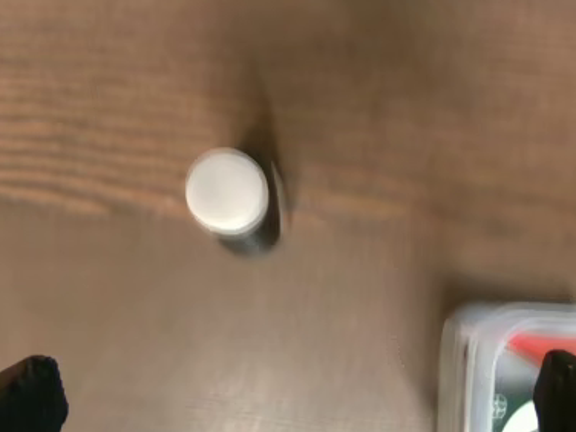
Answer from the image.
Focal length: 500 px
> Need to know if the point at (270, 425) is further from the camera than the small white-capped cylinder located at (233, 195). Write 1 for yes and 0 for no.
1
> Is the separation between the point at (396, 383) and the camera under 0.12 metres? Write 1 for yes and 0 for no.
0
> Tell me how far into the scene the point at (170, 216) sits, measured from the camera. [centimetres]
29.8 centimetres.
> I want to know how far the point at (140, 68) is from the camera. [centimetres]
30.5 centimetres.
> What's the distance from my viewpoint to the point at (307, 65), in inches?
11.8 inches.
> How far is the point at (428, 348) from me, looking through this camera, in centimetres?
28.4 centimetres.
